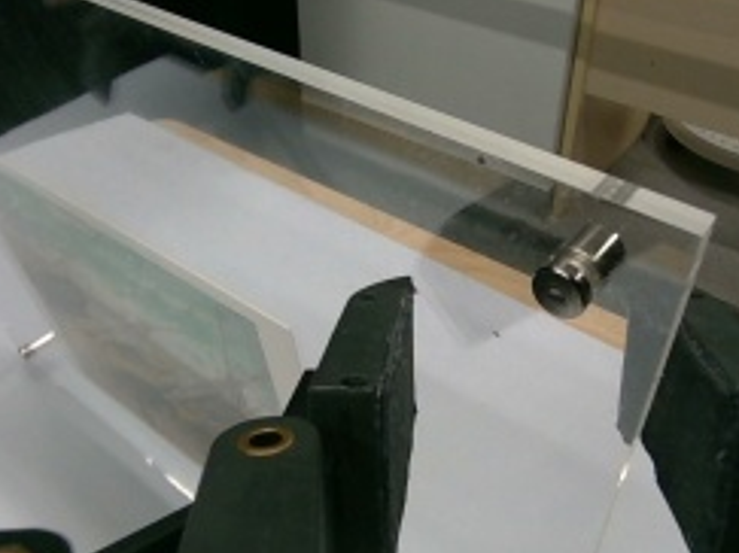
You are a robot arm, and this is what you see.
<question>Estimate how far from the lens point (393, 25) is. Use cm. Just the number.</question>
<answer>152.2</answer>
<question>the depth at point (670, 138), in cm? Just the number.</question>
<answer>184.7</answer>
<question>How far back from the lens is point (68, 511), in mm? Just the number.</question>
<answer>322</answer>
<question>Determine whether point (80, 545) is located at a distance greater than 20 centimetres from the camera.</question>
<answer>Yes</answer>
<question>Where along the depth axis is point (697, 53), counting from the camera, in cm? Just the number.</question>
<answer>117.2</answer>
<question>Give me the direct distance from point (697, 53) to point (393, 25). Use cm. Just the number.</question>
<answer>67.4</answer>
